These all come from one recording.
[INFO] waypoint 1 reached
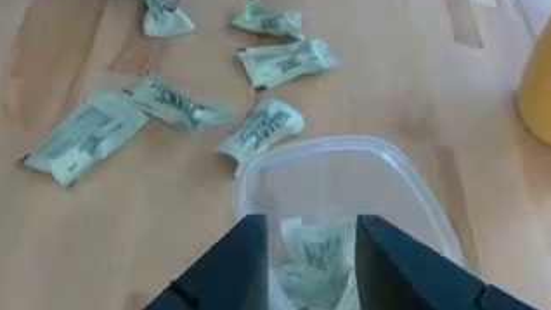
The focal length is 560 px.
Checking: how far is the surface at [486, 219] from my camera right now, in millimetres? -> 314 mm
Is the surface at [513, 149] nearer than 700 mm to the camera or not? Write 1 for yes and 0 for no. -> 1
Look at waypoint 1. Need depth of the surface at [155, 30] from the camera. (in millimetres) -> 345 mm
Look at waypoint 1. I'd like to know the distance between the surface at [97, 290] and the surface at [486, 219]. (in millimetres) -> 207 mm
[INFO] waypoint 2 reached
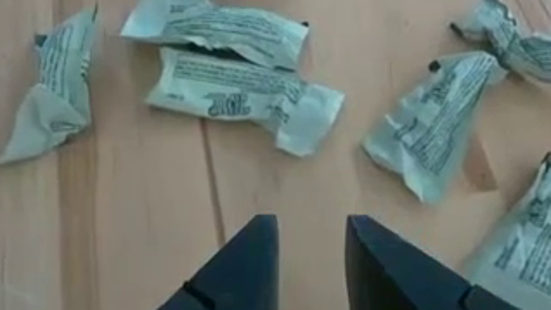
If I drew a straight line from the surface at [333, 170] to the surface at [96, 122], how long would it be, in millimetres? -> 74 mm
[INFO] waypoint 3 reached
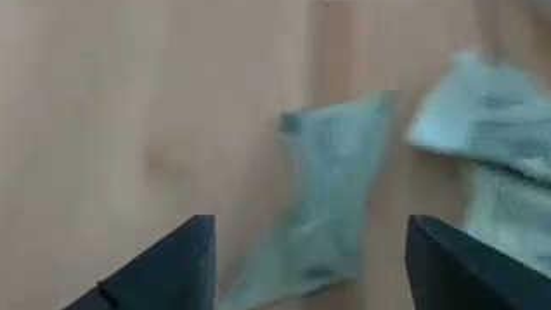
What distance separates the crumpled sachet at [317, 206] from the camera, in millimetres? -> 113 mm
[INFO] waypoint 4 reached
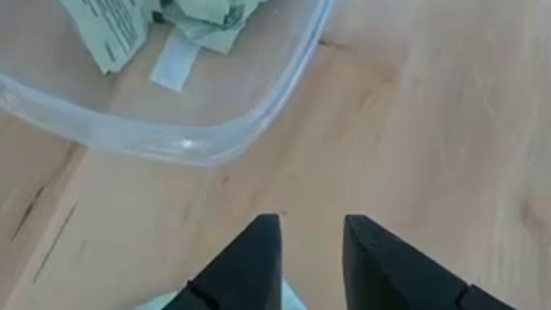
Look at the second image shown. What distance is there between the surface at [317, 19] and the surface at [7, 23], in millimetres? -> 104 mm
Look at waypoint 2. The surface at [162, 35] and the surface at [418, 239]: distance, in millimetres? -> 100 mm
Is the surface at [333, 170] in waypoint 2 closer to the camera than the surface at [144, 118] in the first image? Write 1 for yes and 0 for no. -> 1
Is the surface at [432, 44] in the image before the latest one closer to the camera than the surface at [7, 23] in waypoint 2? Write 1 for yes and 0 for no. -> 1
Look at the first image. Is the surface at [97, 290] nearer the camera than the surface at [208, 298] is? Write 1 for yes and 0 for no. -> 0
